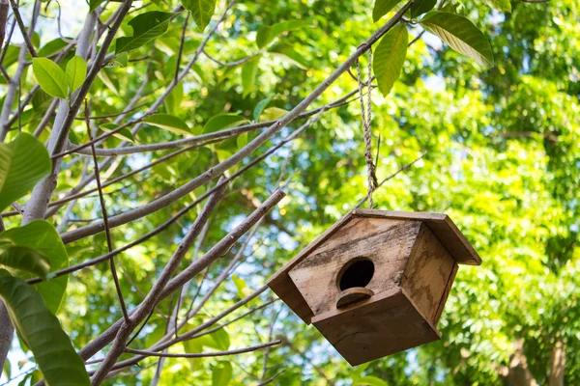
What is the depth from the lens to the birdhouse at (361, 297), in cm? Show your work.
Opposite edges: (325, 338), (447, 215)
True size parallel to the image plane ≈ 20.4 cm
Apparent size = √((447 - 325)² + (338 - 215)²) = 173 px
Focal length ≈ 2200 px
Distance = focal length × true size / apparent size = 2200 × 20.4 / 173 = 259.4 cm
